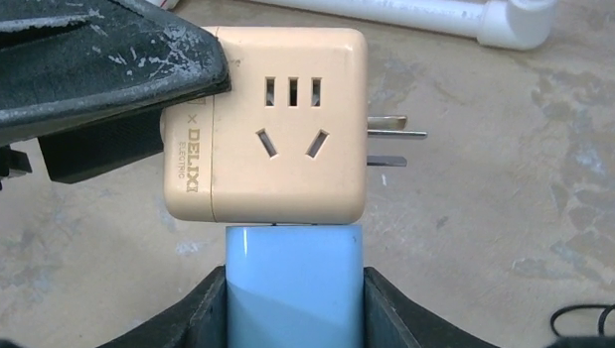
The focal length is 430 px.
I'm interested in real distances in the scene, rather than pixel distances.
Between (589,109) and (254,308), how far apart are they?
0.30 m

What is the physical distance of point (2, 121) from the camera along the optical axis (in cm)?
9.7

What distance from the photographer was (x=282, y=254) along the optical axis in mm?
123

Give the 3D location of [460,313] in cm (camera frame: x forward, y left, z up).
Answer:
(26.4, -9.5, -8.7)

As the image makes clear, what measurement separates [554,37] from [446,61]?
0.09 m

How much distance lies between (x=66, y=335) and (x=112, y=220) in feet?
0.32

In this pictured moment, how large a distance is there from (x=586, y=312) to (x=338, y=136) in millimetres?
223

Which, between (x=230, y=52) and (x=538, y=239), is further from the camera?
(x=538, y=239)

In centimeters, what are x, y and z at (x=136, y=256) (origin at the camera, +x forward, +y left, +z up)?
(34.1, 13.8, -6.6)

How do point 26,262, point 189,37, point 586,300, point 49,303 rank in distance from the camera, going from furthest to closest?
point 26,262, point 49,303, point 586,300, point 189,37

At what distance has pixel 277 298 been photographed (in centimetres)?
12.0

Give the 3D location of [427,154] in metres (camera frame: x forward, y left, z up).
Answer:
(0.325, -0.090, 0.014)

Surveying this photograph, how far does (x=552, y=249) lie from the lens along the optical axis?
27.1 centimetres

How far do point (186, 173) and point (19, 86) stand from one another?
0.04 metres

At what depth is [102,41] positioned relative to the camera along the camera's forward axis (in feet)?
0.36

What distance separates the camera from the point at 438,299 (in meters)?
0.27

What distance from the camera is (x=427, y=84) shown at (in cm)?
35.7

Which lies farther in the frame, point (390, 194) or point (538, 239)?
point (390, 194)

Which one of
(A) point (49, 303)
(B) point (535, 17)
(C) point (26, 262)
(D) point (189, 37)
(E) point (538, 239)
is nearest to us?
(D) point (189, 37)

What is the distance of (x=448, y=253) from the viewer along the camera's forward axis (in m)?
0.28

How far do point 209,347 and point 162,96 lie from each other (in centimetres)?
6.3

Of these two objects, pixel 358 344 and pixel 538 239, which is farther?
pixel 538 239

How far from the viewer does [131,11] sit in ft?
0.36
